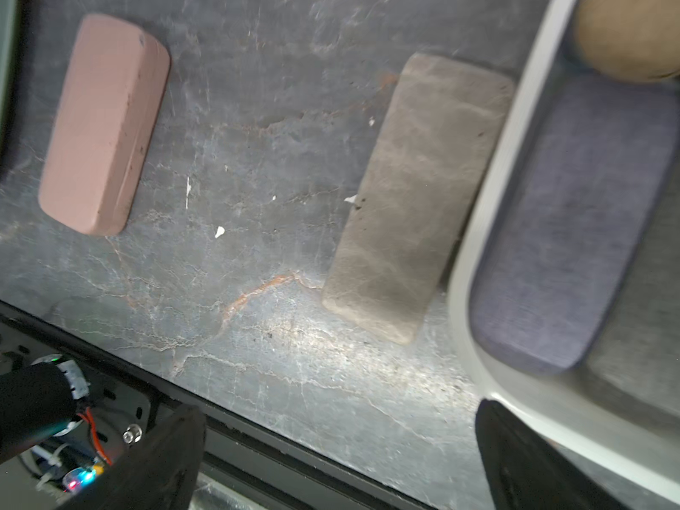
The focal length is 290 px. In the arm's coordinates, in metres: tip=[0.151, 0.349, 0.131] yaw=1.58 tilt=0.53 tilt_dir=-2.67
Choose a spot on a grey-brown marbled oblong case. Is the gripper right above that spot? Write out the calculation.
Grey-brown marbled oblong case: pixel (417, 194)
Spot straight below the gripper: (377, 341)
Gap right in the image ≈ 0.025 m
Gap up in the image ≈ 0.085 m
Image right, in the arm's axes = (cos(yaw), sin(yaw)) = (cos(1.58), sin(1.58)) = (-0.009, 1.000)
Image up, in the arm's axes = (-sin(yaw), cos(yaw)) = (-1.000, -0.009)
Move = gap right · image right + gap up · image up = 0.025 · (-0.009, 1.000) + 0.085 · (-1.000, -0.009) = (-0.085, 0.024) m
New position = tip + move = (0.151, 0.349) + (-0.085, 0.024) = (0.066, 0.373) m
Distance to move = √((-0.085)² + 0.024²) = 0.088 m
Lined up (within 0.02 m)? 0.088 ≥ 0.02, so no
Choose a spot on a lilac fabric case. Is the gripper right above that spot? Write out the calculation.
Lilac fabric case: pixel (570, 230)
Spot straight below the gripper: (377, 341)
Gap right in the image ≈ 0.101 m
Gap up in the image ≈ 0.064 m
Image right, in the arm's axes = (cos(yaw), sin(yaw)) = (cos(1.58), sin(1.58)) = (-0.009, 1.000)
Image up, in the arm's axes = (-sin(yaw), cos(yaw)) = (-1.000, -0.009)
Move = gap right · image right + gap up · image up = 0.101 · (-0.009, 1.000) + 0.064 · (-1.000, -0.009) = (-0.065, 0.100) m
New position = tip + move = (0.151, 0.349) + (-0.065, 0.100) = (0.086, 0.449) m
Distance to move = √((-0.065)² + 0.100²) = 0.119 m
Lined up (within 0.02 m)? 0.119 ≥ 0.02, so no
